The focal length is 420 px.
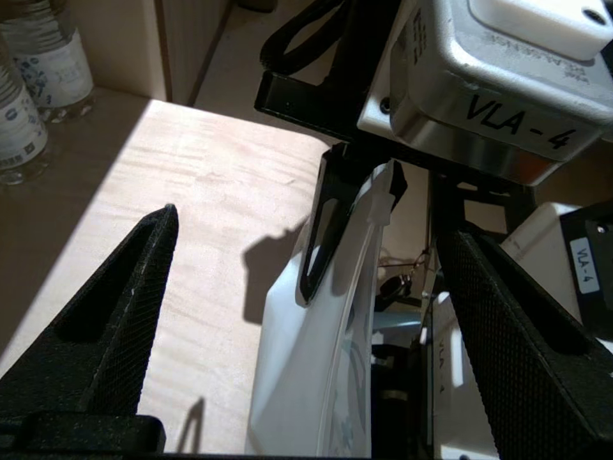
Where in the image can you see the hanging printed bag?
(306, 357)

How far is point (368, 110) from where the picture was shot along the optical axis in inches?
5.91

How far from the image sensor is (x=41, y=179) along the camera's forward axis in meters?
0.358

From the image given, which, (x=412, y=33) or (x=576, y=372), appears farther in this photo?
(x=412, y=33)

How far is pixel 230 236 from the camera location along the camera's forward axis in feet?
1.183

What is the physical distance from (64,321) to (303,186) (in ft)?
1.112

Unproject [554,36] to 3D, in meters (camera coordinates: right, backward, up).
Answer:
(0.049, -0.086, 0.039)

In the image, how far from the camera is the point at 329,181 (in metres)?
0.178

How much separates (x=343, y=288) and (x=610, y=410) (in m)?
0.099

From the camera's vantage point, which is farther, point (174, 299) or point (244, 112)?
point (244, 112)

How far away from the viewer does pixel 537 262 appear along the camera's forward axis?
1.069ft

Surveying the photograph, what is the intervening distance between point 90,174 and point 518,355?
38.2cm

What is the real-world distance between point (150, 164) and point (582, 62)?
0.365 m

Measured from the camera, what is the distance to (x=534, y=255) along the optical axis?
33.1cm

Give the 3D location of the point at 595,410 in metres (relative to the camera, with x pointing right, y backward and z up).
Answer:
(0.046, -0.069, -0.029)

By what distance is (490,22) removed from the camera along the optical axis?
86 millimetres

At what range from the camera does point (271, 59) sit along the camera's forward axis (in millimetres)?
168

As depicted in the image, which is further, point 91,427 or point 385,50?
point 385,50
